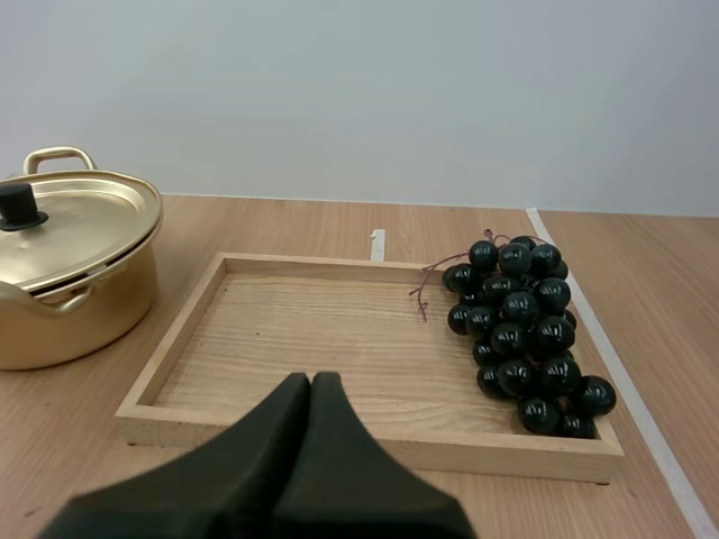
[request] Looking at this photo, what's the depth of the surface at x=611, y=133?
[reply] Depth: 42.2 centimeters.
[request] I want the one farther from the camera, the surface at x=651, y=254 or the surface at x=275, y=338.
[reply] That would be the surface at x=651, y=254.
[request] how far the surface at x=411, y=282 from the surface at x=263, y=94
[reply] Close to 23.9 centimeters.
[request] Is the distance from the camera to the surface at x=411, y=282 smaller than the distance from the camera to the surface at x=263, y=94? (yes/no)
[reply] Yes
